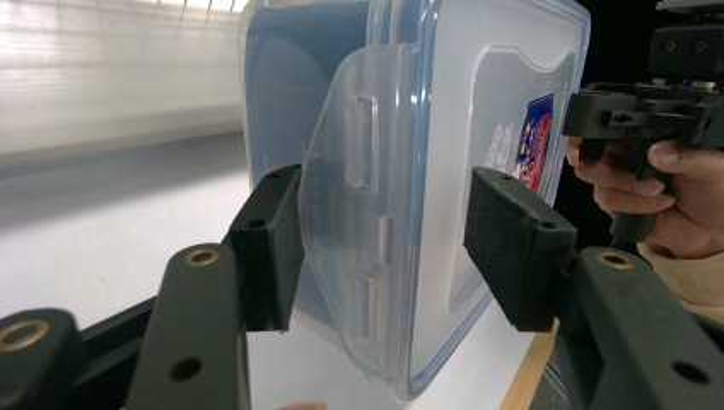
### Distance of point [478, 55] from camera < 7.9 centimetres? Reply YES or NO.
NO.

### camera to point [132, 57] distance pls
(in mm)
283

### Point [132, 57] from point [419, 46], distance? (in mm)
280

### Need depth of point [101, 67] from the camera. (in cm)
26.1

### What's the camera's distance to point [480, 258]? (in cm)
10.2

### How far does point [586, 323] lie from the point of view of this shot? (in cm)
6.8

